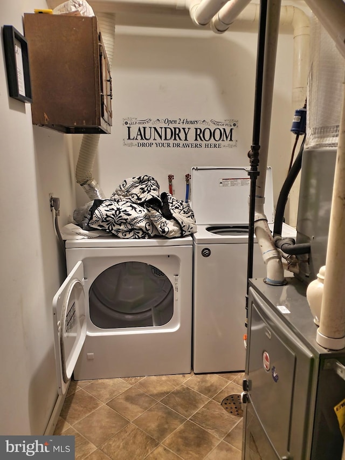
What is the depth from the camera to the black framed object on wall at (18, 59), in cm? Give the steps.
Edge pixels: (12, 26), (19, 101)
Physical span across the view ≈ 28.9 cm
Span in pixels = sqrt((19 - 12)^2 + (101 - 26)^2) = 75 px
Focal length ≈ 320 px
Distance = focal length * physical span / span in pixels = 320 * 28.9 / 75 = 123.3 cm
